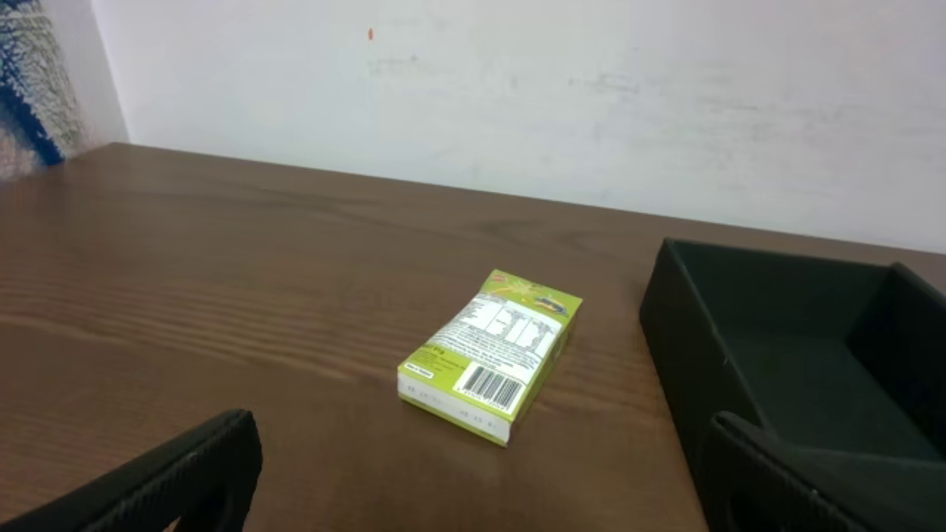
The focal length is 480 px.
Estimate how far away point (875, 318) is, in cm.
37.7
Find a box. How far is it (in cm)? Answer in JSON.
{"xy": [795, 340], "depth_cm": 40.5}
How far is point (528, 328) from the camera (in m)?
0.337
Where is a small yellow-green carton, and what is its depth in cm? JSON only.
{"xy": [470, 377], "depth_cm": 29.1}
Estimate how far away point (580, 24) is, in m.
0.514
